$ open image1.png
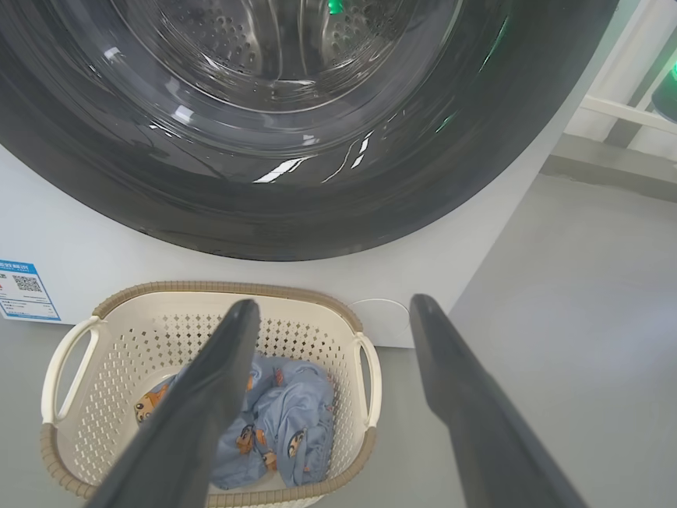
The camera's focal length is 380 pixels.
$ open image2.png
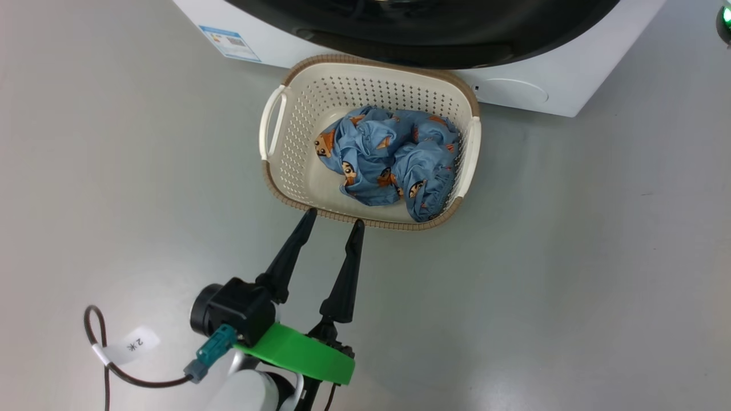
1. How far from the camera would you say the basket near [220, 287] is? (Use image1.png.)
46 centimetres
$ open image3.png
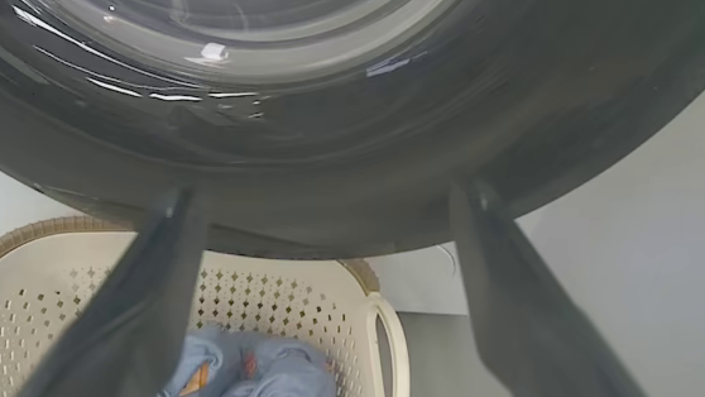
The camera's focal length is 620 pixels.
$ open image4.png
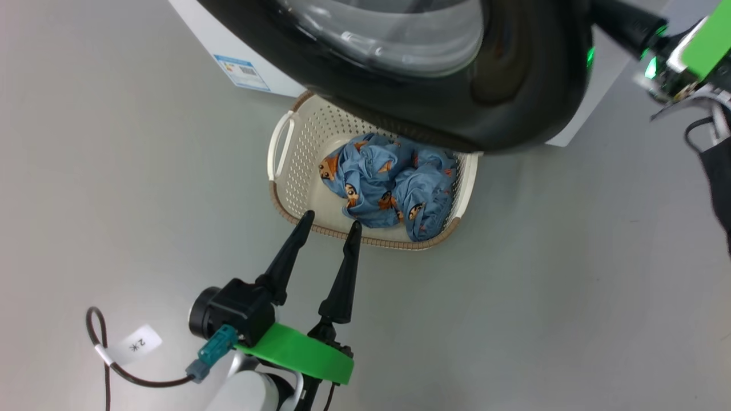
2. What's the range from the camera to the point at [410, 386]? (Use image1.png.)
57 centimetres
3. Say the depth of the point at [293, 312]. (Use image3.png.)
54 centimetres
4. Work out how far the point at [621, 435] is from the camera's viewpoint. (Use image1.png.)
58 centimetres
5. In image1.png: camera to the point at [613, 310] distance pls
80 centimetres
